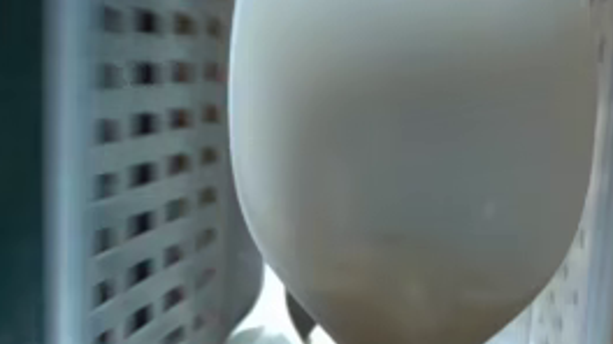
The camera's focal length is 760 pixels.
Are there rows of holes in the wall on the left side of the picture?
Yes, there are.

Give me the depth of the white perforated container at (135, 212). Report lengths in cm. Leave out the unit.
20.8

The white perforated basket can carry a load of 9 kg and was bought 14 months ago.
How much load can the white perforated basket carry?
The basket can carry 9 kg.

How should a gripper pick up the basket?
Grip it gently by the rim.

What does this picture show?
A close, blurry view of a smooth, pale grey rounded object in front of white walls with rows of holes, like those of a plastic basket.

